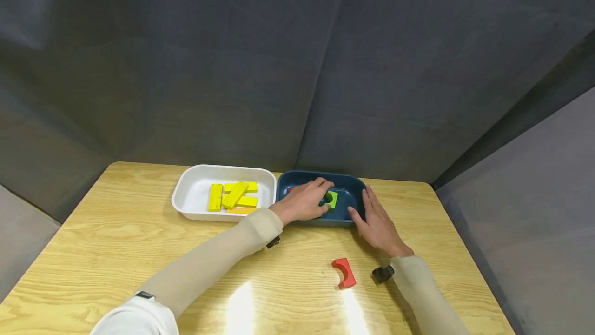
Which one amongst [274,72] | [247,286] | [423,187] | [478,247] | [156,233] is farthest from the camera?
[423,187]

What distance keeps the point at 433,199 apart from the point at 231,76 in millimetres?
681

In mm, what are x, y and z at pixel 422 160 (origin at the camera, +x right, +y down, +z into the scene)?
(381, -19, 655)

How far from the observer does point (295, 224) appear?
1.912 feet

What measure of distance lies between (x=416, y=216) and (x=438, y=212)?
0.259 feet

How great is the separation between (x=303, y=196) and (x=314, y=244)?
161mm

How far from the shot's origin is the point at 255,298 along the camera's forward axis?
0.457 m

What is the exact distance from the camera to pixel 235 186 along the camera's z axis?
2.020ft

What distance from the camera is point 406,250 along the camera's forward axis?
46.1 centimetres

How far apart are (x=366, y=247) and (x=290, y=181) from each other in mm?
269

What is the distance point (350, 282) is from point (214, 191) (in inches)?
16.02

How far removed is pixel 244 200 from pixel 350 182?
0.301 meters

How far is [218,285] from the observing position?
469 mm

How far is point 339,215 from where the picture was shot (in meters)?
0.622

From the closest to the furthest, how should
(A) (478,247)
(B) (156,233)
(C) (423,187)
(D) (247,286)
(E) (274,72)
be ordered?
(E) (274,72) < (D) (247,286) < (B) (156,233) < (A) (478,247) < (C) (423,187)

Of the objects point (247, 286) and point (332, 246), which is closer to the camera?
point (247, 286)

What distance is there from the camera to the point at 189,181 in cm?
59.3

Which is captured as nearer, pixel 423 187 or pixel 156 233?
pixel 156 233

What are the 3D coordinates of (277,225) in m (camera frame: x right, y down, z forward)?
(-0.023, 0.120, 0.417)

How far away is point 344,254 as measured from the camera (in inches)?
21.35

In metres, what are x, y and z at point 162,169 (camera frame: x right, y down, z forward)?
(-0.383, 0.008, 0.685)

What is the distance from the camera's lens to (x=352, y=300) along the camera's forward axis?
47.3cm

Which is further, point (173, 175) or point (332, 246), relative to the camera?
point (173, 175)
